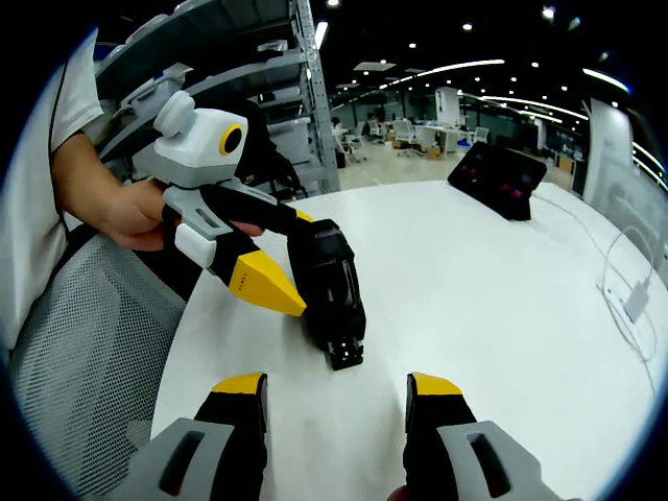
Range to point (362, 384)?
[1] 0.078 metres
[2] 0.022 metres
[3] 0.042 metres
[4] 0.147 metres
[4] 0.147 metres
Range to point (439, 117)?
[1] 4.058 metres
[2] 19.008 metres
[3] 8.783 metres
[1] 4.058 metres
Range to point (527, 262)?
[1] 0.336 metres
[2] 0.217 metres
[2] 0.217 metres
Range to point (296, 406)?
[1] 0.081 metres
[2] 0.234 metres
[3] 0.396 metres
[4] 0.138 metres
[4] 0.138 metres
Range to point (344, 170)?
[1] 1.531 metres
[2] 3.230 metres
[2] 3.230 metres
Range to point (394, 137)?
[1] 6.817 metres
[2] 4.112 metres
[2] 4.112 metres
